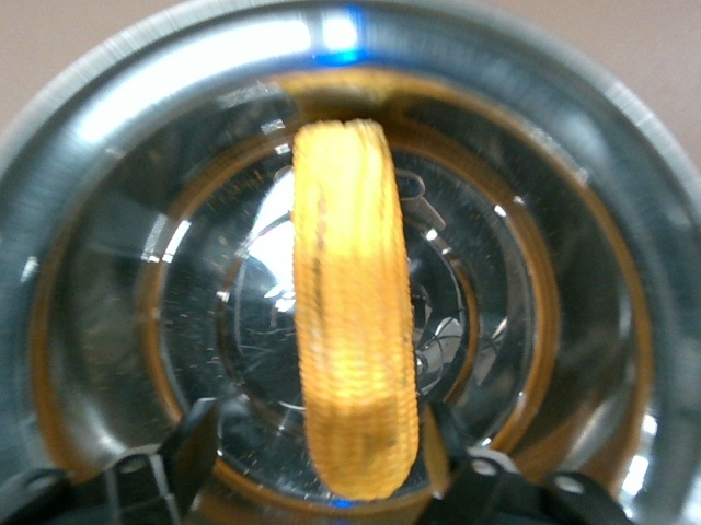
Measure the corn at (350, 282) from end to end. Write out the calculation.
True size: about 16.7 cm
Endpoints: (336, 122), (369, 499)
Size in the image = sqrt((369 - 336)^2 + (499 - 122)^2) = 378 px
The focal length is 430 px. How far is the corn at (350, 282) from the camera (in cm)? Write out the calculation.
Depth = focal length * true size / size in the image = 430 * 16.7 / 378 = 19.0 cm
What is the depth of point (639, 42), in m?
0.238
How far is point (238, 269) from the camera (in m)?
0.240
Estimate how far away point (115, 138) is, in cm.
18.9
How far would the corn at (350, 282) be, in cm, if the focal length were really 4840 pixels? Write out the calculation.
Depth = focal length * true size / size in the image = 4840 * 16.7 / 378 = 213.8 cm
